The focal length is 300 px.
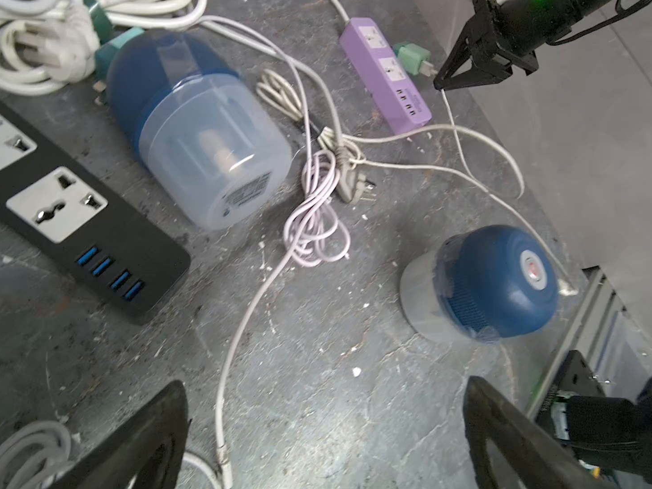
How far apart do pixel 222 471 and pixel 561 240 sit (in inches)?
23.05

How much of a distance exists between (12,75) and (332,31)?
34.4 cm

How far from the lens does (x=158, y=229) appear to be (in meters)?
0.194

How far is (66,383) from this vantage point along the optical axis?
0.575 feet

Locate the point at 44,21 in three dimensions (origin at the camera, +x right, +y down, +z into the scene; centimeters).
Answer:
(-18.3, -13.6, 19.0)

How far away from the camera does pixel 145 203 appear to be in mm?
224

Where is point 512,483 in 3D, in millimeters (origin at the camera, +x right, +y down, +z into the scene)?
(49, 59, 82)

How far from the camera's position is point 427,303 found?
270 millimetres

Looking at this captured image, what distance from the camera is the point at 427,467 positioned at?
0.864 ft

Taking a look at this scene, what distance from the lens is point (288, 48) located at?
35.0 centimetres

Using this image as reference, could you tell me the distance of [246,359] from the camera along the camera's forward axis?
224mm

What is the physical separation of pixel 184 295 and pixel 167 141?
0.101 metres

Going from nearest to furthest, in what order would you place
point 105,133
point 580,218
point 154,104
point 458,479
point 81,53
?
1. point 154,104
2. point 81,53
3. point 105,133
4. point 458,479
5. point 580,218

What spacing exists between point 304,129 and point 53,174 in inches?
8.29

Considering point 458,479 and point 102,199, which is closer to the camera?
point 102,199

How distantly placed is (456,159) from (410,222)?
0.161m

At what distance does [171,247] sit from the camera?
19.5cm

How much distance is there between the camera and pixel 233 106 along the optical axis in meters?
0.181

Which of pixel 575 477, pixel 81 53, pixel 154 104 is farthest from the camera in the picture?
pixel 81 53

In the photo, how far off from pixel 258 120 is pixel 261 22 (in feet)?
0.764

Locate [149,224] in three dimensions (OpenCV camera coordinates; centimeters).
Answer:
(-11.3, -1.2, 19.3)

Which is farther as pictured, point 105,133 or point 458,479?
point 458,479
